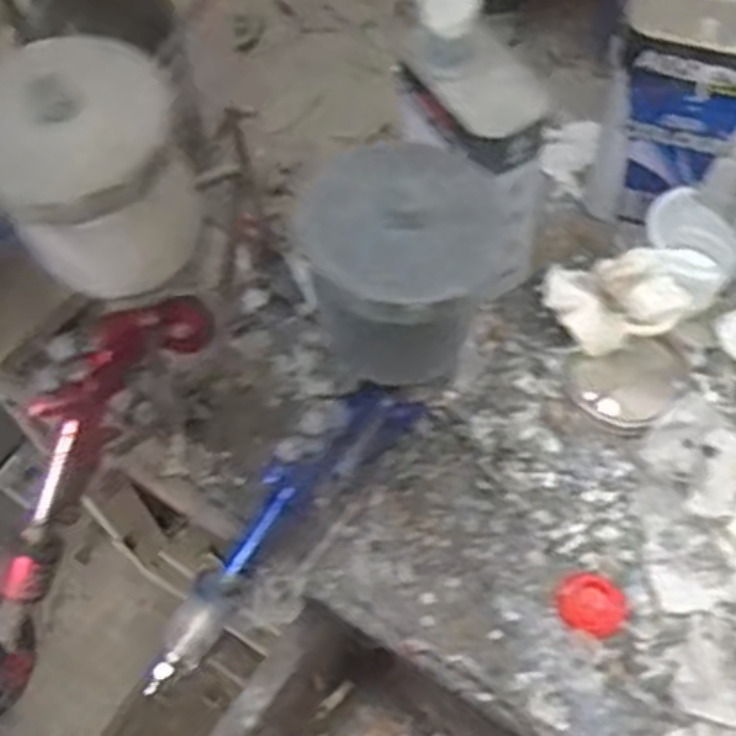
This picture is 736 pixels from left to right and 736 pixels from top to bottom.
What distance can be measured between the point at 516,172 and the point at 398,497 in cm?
24.0

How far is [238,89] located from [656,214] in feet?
1.425

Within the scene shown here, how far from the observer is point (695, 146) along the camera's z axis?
72.5cm

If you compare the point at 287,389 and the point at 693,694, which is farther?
the point at 287,389

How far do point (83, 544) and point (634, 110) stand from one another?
1119 mm

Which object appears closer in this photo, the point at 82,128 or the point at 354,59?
the point at 82,128

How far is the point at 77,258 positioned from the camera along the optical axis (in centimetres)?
52.0

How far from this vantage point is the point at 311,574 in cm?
67.9

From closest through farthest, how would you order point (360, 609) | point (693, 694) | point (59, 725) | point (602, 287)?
point (693, 694) < point (360, 609) < point (602, 287) < point (59, 725)

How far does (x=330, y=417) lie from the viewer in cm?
61.1

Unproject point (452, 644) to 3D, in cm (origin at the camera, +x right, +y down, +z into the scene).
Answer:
(5.7, 18.6, 64.3)

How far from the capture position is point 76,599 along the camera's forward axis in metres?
1.523

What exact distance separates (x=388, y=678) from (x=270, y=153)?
0.479 meters

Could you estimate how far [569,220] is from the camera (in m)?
0.833

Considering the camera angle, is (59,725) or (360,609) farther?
(59,725)

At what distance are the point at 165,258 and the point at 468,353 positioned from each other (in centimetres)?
28.7

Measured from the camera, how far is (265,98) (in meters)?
0.963

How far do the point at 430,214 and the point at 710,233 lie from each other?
0.311 metres

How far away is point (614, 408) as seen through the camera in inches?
28.22

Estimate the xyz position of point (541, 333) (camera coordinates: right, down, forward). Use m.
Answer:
(0.137, -0.027, 0.767)

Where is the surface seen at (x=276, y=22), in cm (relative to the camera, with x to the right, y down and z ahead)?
(-8.7, -33.3, 99.0)

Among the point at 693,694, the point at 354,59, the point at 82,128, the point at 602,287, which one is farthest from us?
the point at 354,59

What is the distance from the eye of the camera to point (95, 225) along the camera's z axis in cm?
49.0
